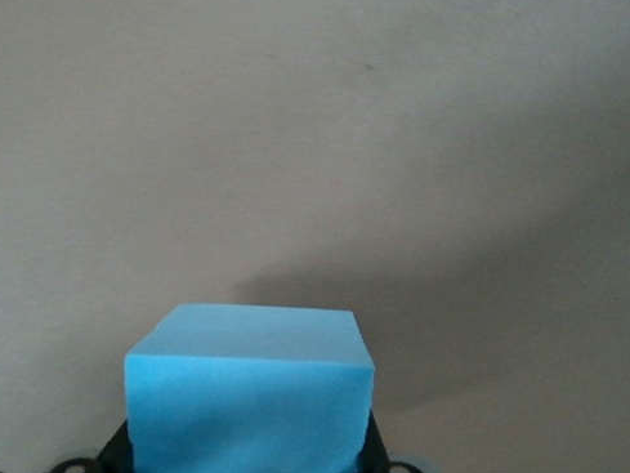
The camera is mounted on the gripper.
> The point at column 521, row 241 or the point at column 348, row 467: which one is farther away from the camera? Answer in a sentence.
The point at column 521, row 241 is more distant.
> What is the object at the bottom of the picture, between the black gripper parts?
It's a block with flat sides and straight edges.
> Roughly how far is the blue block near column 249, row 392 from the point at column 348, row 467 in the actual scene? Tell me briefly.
Somewhere around 0.031 metres.
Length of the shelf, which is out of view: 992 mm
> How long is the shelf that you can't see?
992 mm
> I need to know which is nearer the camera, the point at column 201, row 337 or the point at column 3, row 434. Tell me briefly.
The point at column 201, row 337, it seems.
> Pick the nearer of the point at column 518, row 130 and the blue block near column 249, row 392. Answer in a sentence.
The blue block near column 249, row 392 is nearer the lens.
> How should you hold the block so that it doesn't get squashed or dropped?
Grip opposite sides gently but firmly.
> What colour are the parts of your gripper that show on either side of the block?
They are black.
